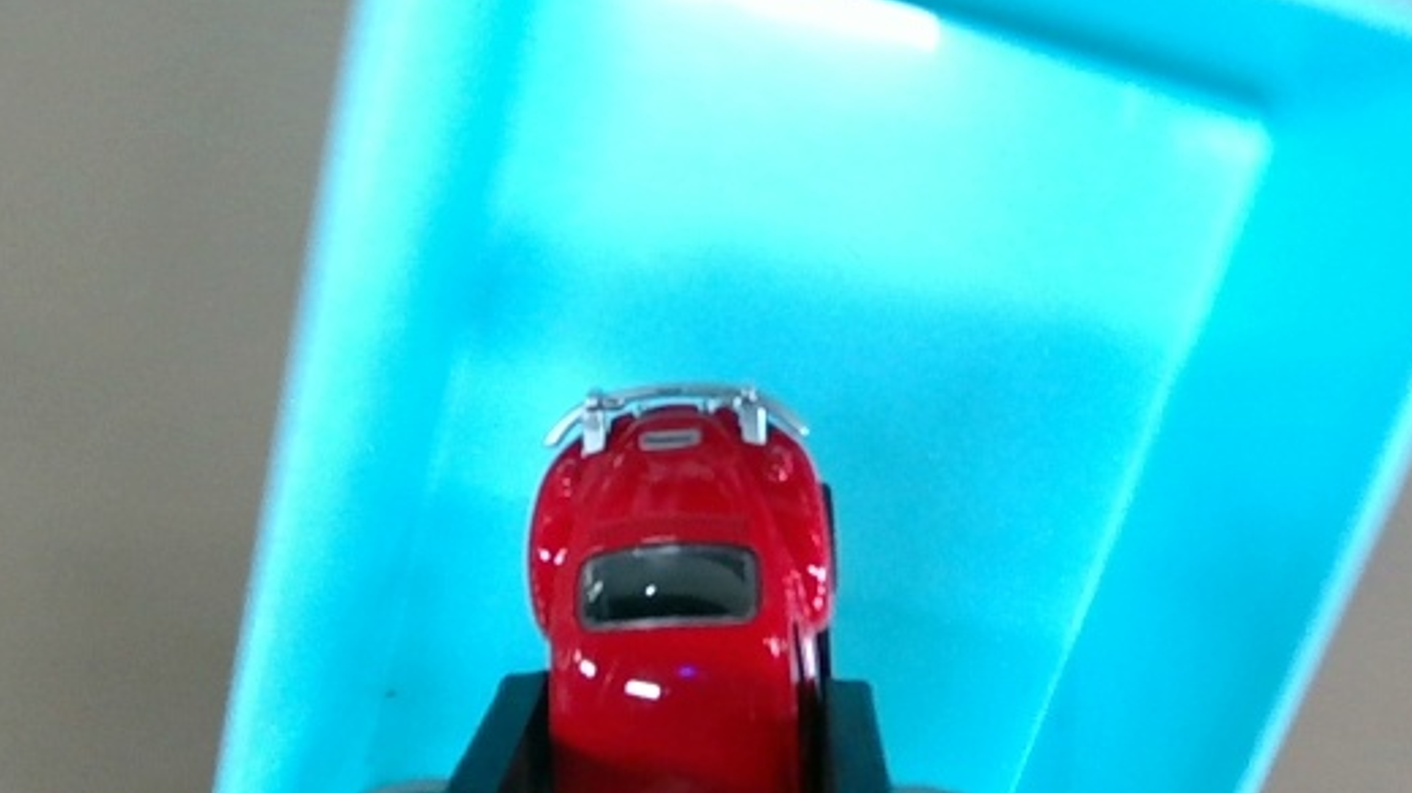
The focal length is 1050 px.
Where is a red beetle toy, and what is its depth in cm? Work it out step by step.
Location: (680, 628)
Edges: (549, 697), (824, 697)
Size in the image = 824 - 549 = 275 px
Actual size ≈ 3.8 cm
Distance = focal length · actual size / size in the image = 1050 · 3.8 / 275 = 14.5 cm
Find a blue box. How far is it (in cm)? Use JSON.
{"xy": [1353, 438], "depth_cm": 24.3}
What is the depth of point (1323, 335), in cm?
26.4
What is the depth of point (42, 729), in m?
0.358
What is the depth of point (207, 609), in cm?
34.8
